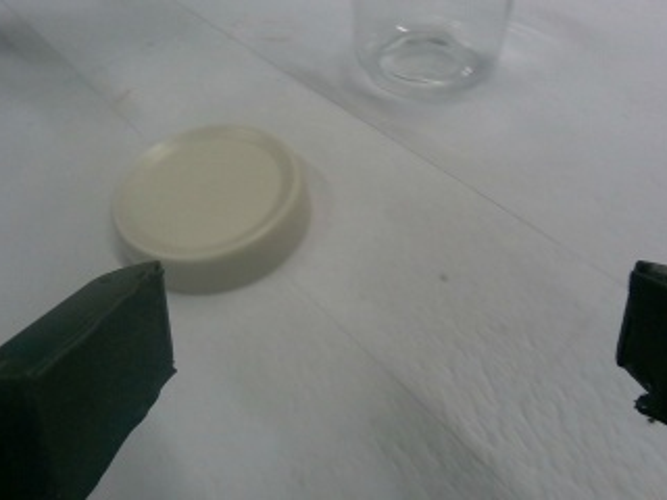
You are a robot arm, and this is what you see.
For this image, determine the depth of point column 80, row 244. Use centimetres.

21

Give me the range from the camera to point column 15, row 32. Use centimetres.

32

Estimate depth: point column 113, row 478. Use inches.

6

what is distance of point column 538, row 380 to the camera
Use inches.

6

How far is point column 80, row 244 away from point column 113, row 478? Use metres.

0.10

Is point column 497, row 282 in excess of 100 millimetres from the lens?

Yes.

